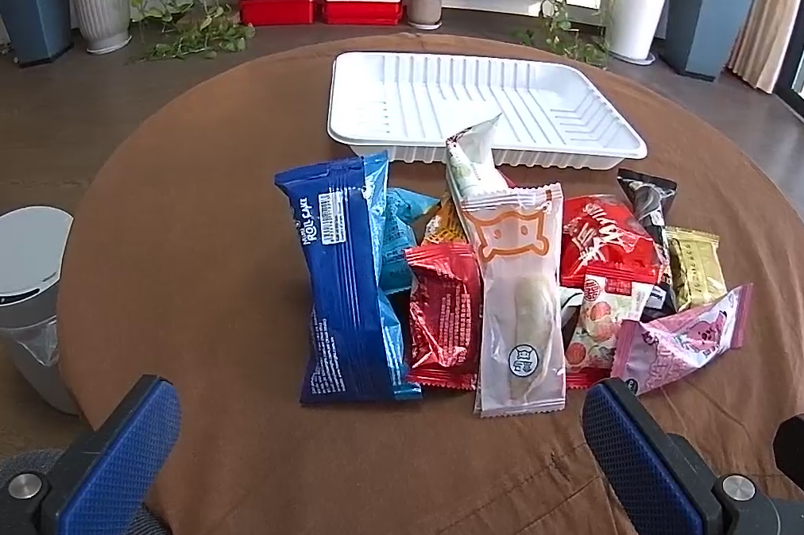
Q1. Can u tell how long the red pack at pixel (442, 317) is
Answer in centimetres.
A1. The object referred to as the red pack at pixel (442, 317) is roughly 7.6 cm long.

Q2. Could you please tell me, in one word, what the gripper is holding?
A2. Nothing

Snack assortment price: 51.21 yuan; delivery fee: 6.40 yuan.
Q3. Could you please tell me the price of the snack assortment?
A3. 51.21 yuan

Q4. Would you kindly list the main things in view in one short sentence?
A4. There is a round table with a brown cloth, a white plastic tray, a pile of colourful wrapped snacks, a bin-like container, some pots and plants, and two blue-padded gripper fingers.

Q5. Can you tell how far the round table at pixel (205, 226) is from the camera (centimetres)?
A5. From the lens, the round table at pixel (205, 226) is about 34.3 cm away.

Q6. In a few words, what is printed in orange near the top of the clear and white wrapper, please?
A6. A cartoon animal-like face

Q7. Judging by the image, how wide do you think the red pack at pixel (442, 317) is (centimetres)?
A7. The width across the red pack at pixel (442, 317) works out to 3.7 cm.

